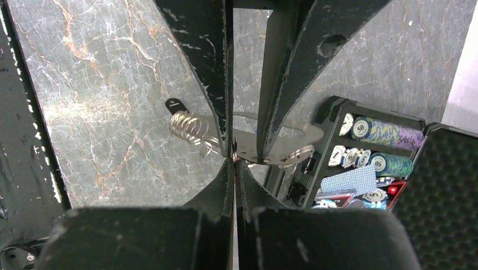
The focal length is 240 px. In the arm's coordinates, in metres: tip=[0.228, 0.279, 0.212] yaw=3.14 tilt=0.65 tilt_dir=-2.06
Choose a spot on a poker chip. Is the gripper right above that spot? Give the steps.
Poker chip: at (339, 149)
Spot straight below the gripper: (187, 103)
Error right in the image: about 0.228 m
Error up in the image: about -0.082 m
Image right, in the arm's axes = (cos(yaw), sin(yaw)) = (cos(3.14), sin(3.14)) = (-1.000, 0.002)
Image up, in the arm's axes = (-sin(yaw), cos(yaw)) = (-0.002, -1.000)
Move = error right * image right + error up * image up = 0.228 * (-1.000, 0.002) + (-0.082) * (-0.002, -1.000) = (-0.228, 0.082) m
New position = tip + move = (0.228, 0.279) + (-0.228, 0.082) = (0.000, 0.361) m
Length of the move = sqrt((-0.228)^2 + 0.082^2) = 0.242 m
Lined up (within 0.02 m)? 0.242 >= 0.02, so no
